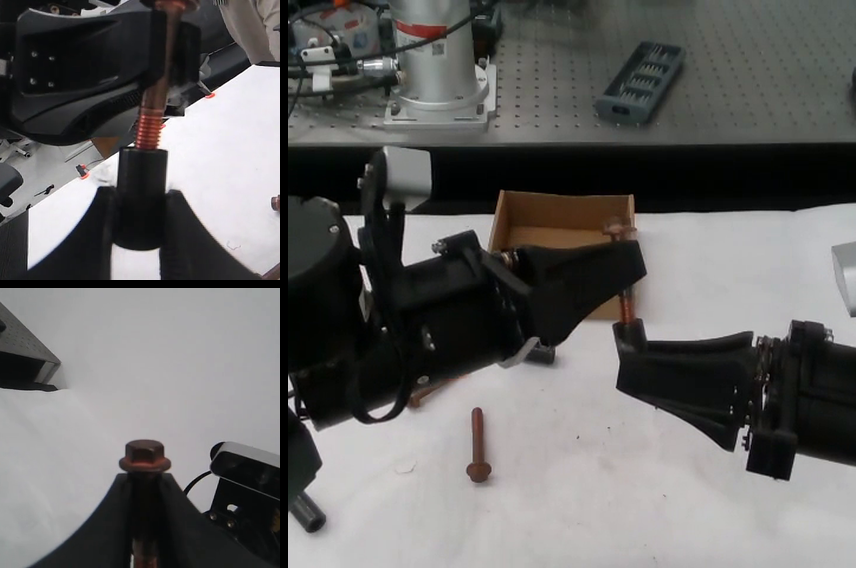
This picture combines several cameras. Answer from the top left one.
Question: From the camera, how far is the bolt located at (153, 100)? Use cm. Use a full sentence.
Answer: Seen from the camera, the bolt located at (153, 100) lies at a depth of 11.1 centimetres.

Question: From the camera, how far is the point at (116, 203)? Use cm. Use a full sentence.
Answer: Seen from the camera, the point at (116, 203) lies at a depth of 10.7 centimetres.

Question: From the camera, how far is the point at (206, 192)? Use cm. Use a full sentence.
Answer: Seen from the camera, the point at (206, 192) lies at a depth of 46.0 centimetres.

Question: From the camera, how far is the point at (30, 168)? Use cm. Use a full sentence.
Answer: Seen from the camera, the point at (30, 168) lies at a depth of 314.3 centimetres.

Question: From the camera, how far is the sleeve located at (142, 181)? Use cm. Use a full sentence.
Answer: Seen from the camera, the sleeve located at (142, 181) lies at a depth of 10.8 centimetres.

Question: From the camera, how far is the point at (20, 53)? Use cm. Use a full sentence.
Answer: Seen from the camera, the point at (20, 53) lies at a depth of 14.0 centimetres.

